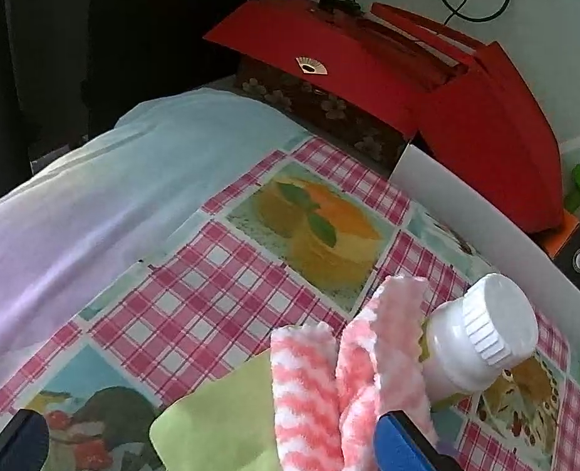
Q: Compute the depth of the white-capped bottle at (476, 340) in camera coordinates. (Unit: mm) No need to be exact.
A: 179 millimetres
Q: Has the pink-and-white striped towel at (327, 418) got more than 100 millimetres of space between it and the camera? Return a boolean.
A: true
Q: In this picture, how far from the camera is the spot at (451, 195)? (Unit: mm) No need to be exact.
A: 421 millimetres
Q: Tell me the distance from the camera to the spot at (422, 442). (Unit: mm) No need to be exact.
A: 87 millimetres
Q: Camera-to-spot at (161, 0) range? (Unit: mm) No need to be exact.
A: 445 millimetres
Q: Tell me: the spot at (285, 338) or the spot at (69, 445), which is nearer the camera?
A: the spot at (69, 445)
